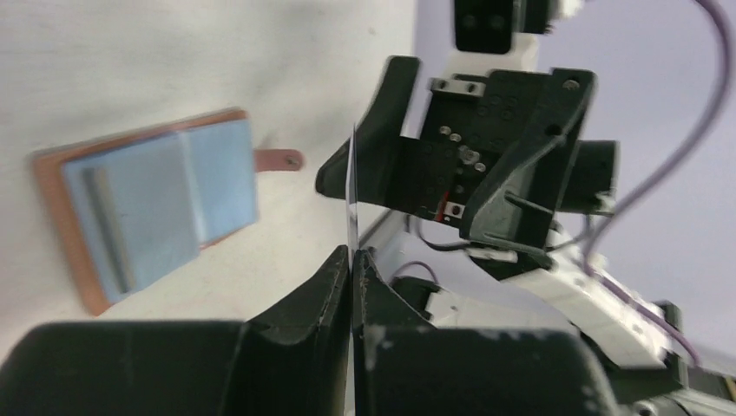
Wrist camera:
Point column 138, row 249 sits 246 mm from the camera.
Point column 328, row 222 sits 522 mm from the camera.
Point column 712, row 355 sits 718 mm from the camera.
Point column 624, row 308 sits 377 mm from the camera.
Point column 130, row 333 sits 32 mm from the camera.
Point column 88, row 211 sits 218 mm from the camera.
